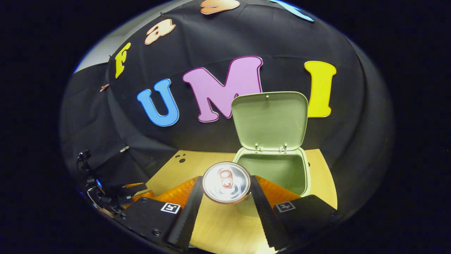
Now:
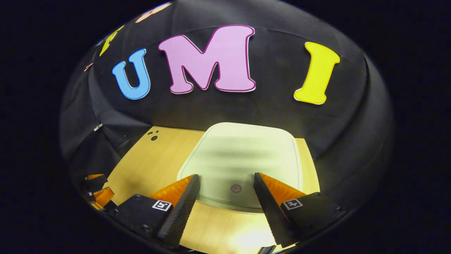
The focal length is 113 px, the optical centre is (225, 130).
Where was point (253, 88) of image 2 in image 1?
hidden
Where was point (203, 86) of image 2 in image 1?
[227, 115]
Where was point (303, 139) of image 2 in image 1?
[318, 149]
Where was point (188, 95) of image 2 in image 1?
[214, 122]
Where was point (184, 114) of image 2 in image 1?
[211, 139]
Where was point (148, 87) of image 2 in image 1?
[177, 116]
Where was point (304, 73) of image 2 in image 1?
[308, 92]
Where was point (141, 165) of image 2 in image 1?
[170, 184]
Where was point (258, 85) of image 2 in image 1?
hidden
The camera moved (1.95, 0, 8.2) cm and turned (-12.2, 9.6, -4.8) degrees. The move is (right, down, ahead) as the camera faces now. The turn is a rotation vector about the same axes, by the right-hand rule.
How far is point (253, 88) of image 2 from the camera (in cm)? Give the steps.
Match in image 1: hidden, so can't triangulate
Depth ~ 35.8 cm
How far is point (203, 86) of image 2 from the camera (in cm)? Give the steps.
Match in image 1: (227, 115)
Lens distortion: too large to triangulate
Depth ~ 38.9 cm
